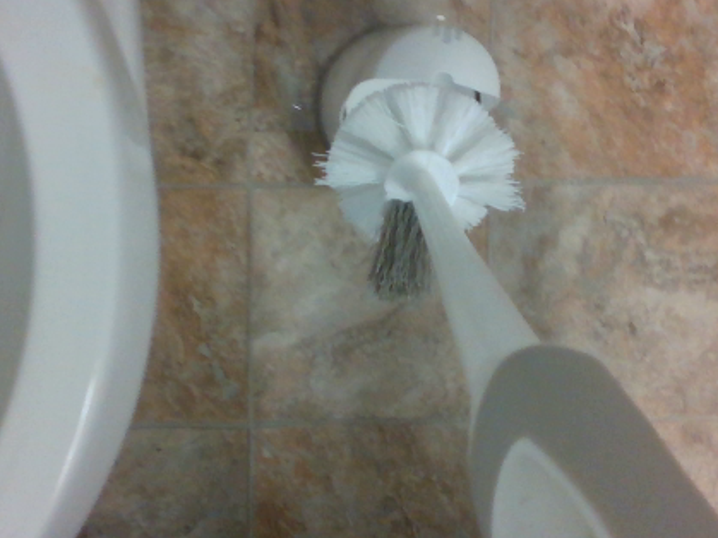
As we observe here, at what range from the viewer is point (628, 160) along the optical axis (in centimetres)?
86.4

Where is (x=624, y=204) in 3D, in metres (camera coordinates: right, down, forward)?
(0.217, -0.053, 0.866)

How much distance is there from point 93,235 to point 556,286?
0.49 meters

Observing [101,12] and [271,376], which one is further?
[271,376]

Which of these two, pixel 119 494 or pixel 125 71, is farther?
pixel 119 494

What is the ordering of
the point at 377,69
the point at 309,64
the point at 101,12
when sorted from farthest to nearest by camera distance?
the point at 309,64
the point at 377,69
the point at 101,12

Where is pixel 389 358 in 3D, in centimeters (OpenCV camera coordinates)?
(2.5, 7.4, 86.1)

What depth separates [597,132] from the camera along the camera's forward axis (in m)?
0.86

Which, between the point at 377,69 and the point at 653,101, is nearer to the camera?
the point at 377,69

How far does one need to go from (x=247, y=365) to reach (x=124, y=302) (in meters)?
0.39

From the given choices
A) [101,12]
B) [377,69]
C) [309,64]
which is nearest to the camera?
[101,12]

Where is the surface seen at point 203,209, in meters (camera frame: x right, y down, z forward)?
(-0.127, -0.048, 0.841)

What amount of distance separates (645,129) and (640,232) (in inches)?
3.32

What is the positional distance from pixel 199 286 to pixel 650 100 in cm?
39.9

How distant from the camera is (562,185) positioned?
861 mm

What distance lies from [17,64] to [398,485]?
524mm

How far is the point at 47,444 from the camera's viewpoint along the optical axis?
0.45m

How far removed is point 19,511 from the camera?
45.2 cm

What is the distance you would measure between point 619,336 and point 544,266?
3.31 inches

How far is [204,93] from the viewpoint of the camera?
2.742 feet

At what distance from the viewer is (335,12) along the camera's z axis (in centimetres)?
84.0

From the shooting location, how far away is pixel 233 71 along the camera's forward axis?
0.84 meters

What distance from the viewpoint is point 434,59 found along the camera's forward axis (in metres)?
0.67
